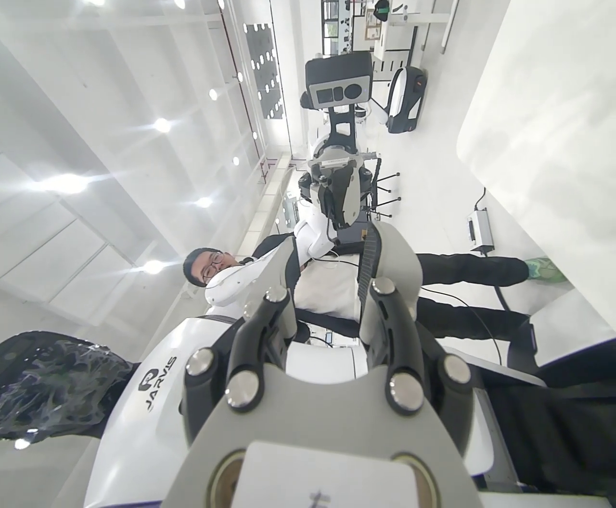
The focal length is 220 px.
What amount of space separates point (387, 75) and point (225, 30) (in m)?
4.024

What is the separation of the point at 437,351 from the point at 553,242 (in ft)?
1.147

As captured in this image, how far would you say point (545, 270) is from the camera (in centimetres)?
96.3

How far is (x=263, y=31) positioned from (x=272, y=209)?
156.40 inches

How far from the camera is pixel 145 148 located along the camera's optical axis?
329.1cm

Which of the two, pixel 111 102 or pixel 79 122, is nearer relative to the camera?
pixel 79 122

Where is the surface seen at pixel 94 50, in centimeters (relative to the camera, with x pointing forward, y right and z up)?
(272.0, -298.1, 239.6)

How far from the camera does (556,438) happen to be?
0.468 m

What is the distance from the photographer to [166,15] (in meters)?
3.418

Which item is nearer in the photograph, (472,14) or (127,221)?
(472,14)

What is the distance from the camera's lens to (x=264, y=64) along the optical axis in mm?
5201

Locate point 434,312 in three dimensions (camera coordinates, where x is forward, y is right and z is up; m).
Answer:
(0.856, 0.434, -0.302)

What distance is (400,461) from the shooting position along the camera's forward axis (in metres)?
0.047

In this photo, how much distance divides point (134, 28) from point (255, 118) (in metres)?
2.678

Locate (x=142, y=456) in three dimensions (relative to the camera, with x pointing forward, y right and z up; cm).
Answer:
(28.7, -24.8, -29.5)

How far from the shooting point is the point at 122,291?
10.305 ft

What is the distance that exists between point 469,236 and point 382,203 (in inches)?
91.29

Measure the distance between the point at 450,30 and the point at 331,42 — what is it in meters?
3.847

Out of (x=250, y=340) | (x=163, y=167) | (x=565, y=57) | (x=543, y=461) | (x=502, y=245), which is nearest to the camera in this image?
(x=250, y=340)

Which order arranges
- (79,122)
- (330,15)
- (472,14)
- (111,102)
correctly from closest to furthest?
(472,14) → (79,122) → (111,102) → (330,15)

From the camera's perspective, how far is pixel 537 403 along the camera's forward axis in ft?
1.691

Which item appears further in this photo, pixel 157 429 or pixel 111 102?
pixel 111 102

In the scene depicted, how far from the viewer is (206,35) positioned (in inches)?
162.00
